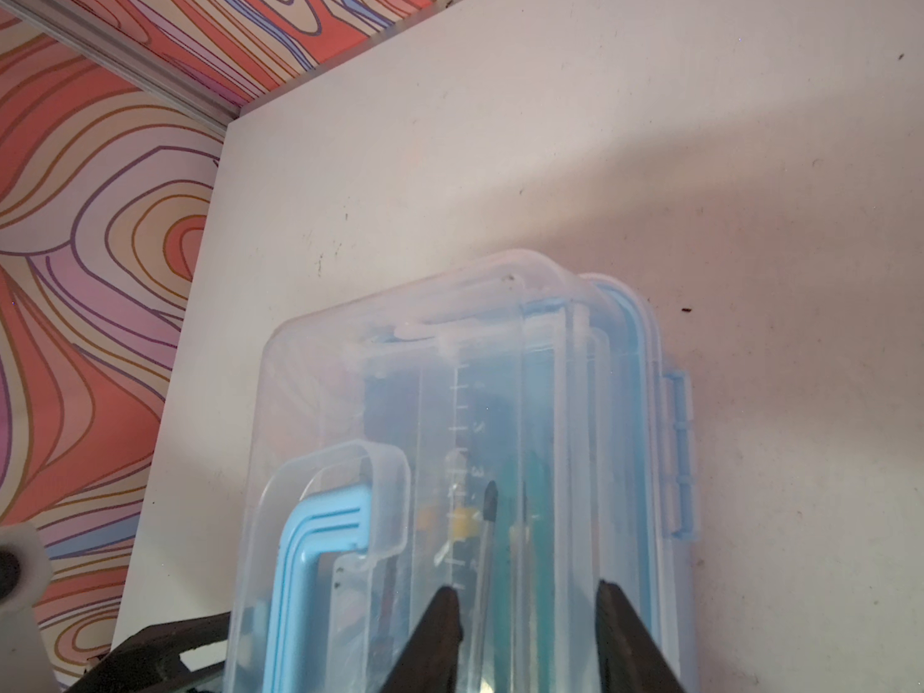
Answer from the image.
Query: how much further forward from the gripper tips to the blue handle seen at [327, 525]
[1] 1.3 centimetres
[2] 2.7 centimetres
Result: 2
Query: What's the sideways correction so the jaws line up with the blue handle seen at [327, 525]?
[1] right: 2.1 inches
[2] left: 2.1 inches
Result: 2
